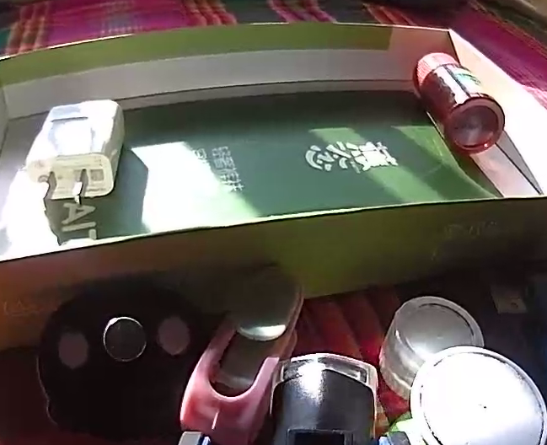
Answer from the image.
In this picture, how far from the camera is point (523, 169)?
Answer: 22.6 cm
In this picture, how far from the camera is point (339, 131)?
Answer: 23.5 cm
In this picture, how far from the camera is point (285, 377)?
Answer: 11.6 cm
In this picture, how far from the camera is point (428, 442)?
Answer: 9.5 cm
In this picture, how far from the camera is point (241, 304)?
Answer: 13.2 cm
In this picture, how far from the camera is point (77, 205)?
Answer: 18.5 cm
